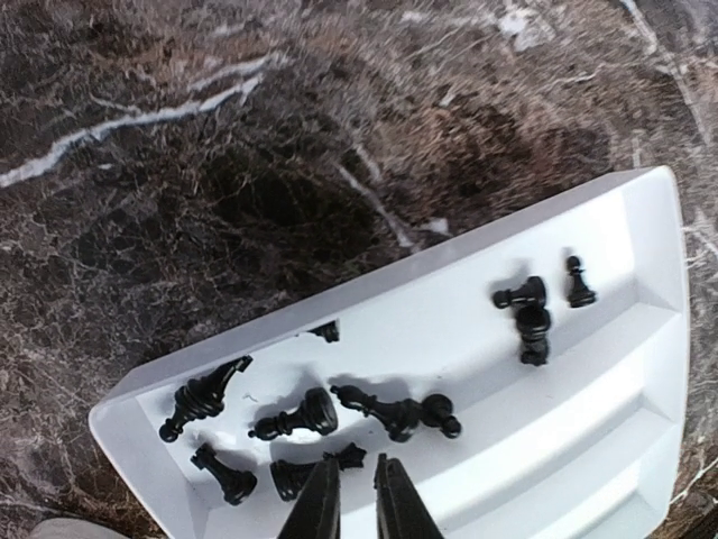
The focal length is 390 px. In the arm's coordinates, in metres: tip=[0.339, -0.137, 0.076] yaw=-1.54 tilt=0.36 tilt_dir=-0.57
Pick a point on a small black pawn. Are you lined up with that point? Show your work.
Small black pawn: pixel (238, 483)
Going straight down, the gripper lands at: (326, 389)
Gap right in the picture ≈ -0.040 m
Gap up in the picture ≈ -0.041 m
Picture right, in the arm's axes = (cos(yaw), sin(yaw)) = (cos(-1.54), sin(-1.54)) = (0.031, -1.000)
Picture up, in the arm's axes = (-sin(yaw), cos(yaw)) = (1.000, 0.031)
Move = gap right × picture right + gap up × picture up = -0.040 × (0.031, -1.000) + (-0.041) × (1.000, 0.031) = (-0.042, 0.039) m
Goal = tip + move = (0.339, -0.137) + (-0.042, 0.039) = (0.297, -0.098) m
Length of the move = √((-0.042)² + 0.039²) = 0.057 m
Lined up (within 0.02 m)? 0.057 ≥ 0.02, so no
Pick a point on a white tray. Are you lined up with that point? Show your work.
White tray: pixel (567, 448)
Going straight down, the gripper lands at: (326, 389)
Gap right in the picture ≈ 0.140 m
Gap up in the picture ≈ -0.064 m
Picture right, in the arm's axes = (cos(yaw), sin(yaw)) = (cos(-1.54), sin(-1.54)) = (0.031, -1.000)
Picture up, in the arm's axes = (-sin(yaw), cos(yaw)) = (1.000, 0.031)
Move = gap right × picture right + gap up × picture up = 0.140 × (0.031, -1.000) + (-0.064) × (1.000, 0.031) = (-0.060, -0.142) m
Goal = tip + move = (0.339, -0.137) + (-0.060, -0.142) = (0.279, -0.279) m
Length of the move = √((-0.060)² + (-0.142)²) = 0.154 m
Lined up (within 0.02 m)? 0.154 ≥ 0.02, so no
